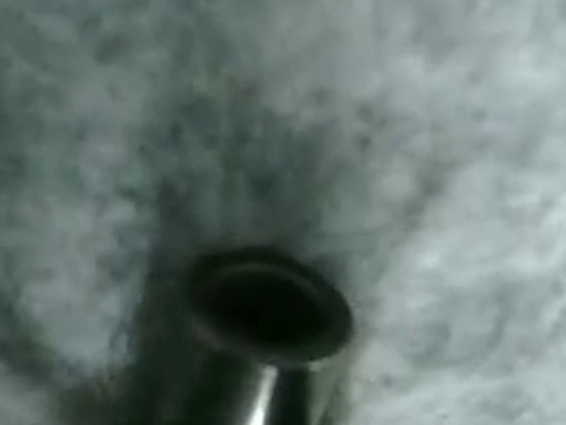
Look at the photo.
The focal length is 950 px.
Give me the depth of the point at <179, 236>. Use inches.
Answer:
3.8 inches
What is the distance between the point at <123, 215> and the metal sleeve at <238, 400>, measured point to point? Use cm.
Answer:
2.3 centimeters
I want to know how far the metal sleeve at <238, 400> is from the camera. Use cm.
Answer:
9.7 centimeters
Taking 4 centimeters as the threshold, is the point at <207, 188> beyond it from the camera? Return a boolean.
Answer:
true
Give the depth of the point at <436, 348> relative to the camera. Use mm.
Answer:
102 millimeters
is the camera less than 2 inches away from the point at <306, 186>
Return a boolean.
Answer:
false
